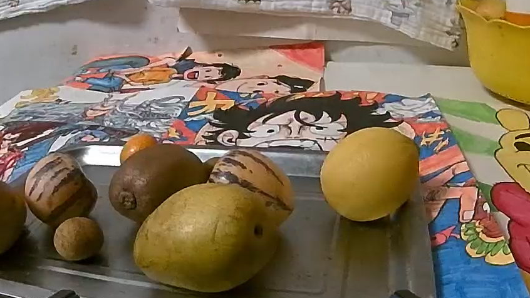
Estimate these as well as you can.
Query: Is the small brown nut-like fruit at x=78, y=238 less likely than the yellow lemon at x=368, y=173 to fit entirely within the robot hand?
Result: no
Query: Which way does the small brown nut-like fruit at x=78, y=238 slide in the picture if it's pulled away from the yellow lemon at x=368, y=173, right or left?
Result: left
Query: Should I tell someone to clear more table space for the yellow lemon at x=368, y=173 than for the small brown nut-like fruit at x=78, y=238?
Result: yes
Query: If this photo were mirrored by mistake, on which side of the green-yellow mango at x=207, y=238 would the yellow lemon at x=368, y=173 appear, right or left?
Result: left
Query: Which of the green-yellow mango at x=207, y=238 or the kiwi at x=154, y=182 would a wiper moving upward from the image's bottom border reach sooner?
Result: the green-yellow mango
